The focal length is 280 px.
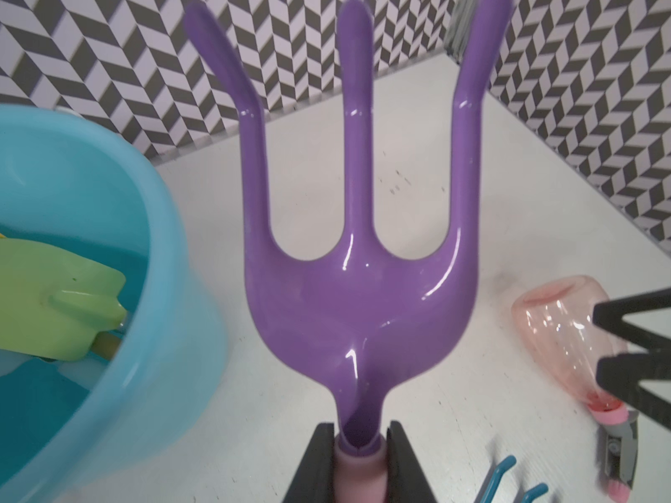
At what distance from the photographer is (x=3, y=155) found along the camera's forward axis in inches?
7.08

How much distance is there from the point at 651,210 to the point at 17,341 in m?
0.742

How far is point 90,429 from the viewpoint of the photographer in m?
0.103

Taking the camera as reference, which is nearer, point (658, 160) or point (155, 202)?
point (155, 202)

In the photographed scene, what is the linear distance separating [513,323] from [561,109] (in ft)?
1.281

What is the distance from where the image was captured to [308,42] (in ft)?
1.395

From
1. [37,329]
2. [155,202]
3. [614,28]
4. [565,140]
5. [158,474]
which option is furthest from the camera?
[565,140]

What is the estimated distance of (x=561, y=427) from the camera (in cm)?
28.4

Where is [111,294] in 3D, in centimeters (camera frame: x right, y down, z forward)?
(-16.5, 3.0, 20.6)

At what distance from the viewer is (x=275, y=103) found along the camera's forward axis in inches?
18.19

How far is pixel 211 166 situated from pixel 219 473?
0.346 m

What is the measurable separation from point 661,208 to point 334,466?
61.7 centimetres

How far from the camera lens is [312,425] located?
0.270m

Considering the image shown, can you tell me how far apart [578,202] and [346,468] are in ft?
1.663

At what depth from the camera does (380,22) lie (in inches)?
17.88

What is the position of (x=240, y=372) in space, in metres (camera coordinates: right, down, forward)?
(-0.097, 0.117, 0.285)

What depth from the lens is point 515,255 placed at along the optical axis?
0.369 meters

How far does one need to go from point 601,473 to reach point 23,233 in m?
0.551

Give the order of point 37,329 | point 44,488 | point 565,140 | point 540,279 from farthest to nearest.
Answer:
point 565,140
point 540,279
point 37,329
point 44,488

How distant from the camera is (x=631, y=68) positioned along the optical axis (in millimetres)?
402

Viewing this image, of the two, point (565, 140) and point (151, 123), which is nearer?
point (151, 123)

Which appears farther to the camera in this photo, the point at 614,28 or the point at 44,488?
the point at 614,28

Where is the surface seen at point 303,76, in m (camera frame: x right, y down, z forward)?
(-0.050, -0.260, 0.459)
